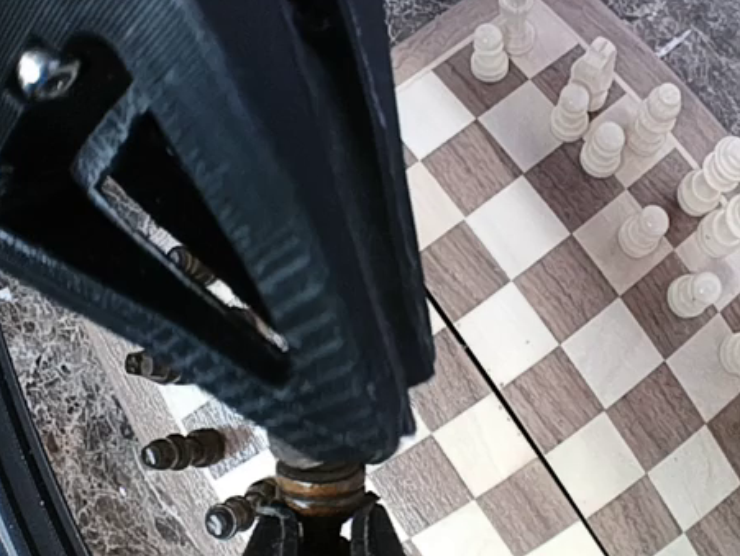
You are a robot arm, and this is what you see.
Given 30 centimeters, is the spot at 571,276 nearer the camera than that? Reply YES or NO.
YES

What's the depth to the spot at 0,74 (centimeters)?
around 5.1 centimeters

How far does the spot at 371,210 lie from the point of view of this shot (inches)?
around 2.8 inches

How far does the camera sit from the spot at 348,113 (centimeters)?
around 6.8 centimeters

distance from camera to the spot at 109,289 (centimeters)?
around 7.0 centimeters

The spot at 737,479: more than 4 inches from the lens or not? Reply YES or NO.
YES

